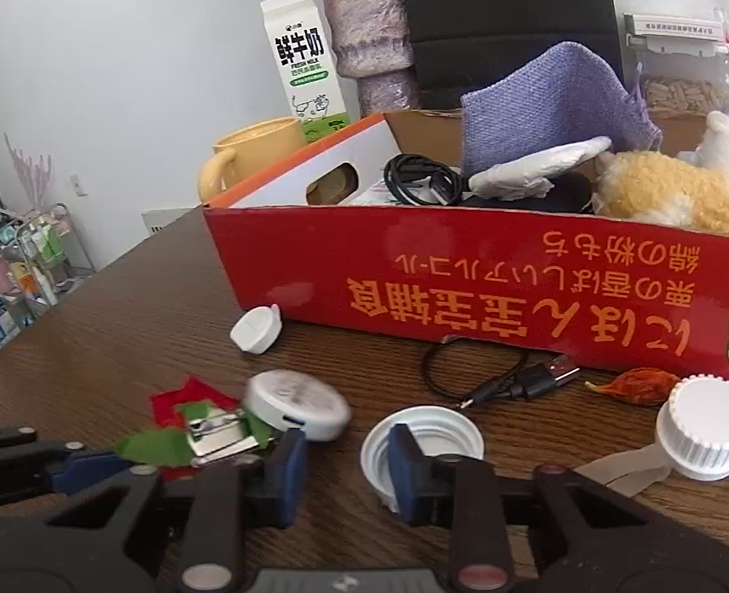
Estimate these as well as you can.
Would the lid at 704,429 be more than 0.089 m from the camera in this shot? Format: JSON
=> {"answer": true}
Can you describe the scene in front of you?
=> A dark wooden table holds a red cardboard box with yellow Japanese-style lettering printed upside down, filled with cables, a purple cloth and a fluffy yellow and white item. In front of the box are several white plastic caps, a short black USB cable, a dried orange-red item and a red and green fabric piece with a metal clip. A yellow mug and a milk carton stand behind the box, and my dark gripper is at the bottom of the view.
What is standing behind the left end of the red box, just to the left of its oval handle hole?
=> A yellow mug
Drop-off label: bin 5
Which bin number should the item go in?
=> Bin 5
